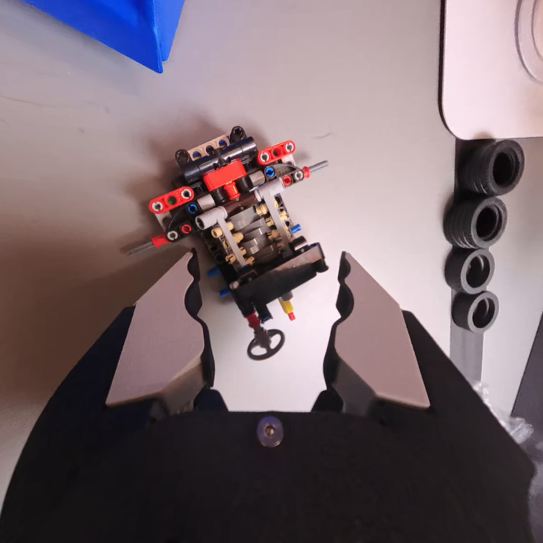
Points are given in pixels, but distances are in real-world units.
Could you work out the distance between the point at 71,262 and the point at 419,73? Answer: It's about 0.275 m.
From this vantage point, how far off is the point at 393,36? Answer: It's about 0.163 m away.
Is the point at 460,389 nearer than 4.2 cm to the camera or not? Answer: Nope.
